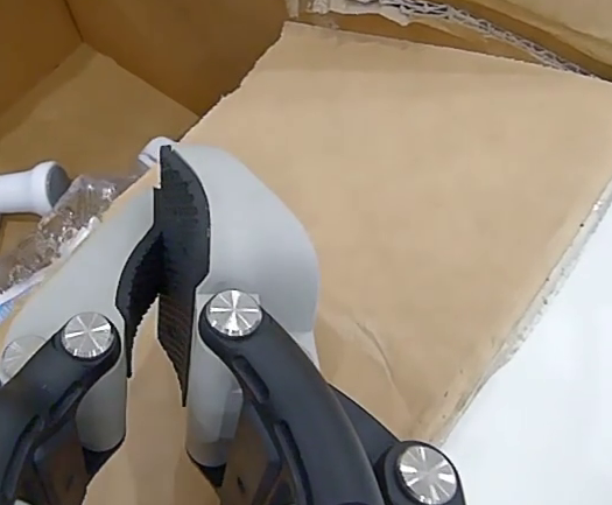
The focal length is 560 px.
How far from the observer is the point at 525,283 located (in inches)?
5.61

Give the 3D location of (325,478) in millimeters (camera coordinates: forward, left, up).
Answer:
(72, -1, -27)

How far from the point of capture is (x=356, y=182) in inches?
6.33

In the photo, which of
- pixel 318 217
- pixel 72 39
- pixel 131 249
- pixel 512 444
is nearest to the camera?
pixel 131 249

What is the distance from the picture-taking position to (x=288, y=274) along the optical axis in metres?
0.096

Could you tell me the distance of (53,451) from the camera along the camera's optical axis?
74mm

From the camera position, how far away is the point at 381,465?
0.263 feet

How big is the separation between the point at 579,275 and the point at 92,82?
30.6 cm

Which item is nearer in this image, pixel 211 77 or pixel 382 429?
pixel 382 429

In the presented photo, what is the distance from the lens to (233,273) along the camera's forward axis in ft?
0.307

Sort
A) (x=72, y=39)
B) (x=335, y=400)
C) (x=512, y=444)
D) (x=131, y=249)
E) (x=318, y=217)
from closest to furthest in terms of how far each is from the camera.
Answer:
(x=335, y=400) → (x=131, y=249) → (x=318, y=217) → (x=512, y=444) → (x=72, y=39)

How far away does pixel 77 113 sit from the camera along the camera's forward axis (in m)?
0.340

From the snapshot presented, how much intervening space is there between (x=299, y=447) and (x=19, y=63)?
0.341 m

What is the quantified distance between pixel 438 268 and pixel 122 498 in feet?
0.313

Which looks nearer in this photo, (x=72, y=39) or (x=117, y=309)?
(x=117, y=309)

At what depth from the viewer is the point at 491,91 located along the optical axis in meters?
0.165

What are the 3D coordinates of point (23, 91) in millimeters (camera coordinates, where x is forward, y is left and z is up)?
(338, 192, 104)

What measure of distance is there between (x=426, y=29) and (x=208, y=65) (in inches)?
5.49

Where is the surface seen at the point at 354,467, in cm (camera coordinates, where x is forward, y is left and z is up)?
(7.4, -0.5, -2.6)

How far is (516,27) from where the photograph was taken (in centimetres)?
16.2

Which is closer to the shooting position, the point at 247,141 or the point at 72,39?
the point at 247,141

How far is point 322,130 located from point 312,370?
10.1 cm

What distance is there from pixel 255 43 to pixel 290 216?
15.8cm
